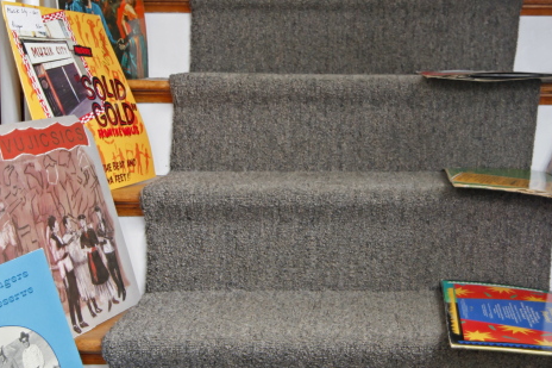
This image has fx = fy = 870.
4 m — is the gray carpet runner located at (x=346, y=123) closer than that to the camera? Yes
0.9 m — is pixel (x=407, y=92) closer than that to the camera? No
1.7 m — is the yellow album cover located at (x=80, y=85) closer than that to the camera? Yes
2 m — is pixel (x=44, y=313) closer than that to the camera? Yes
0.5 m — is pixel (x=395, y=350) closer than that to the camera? No
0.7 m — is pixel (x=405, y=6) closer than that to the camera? No
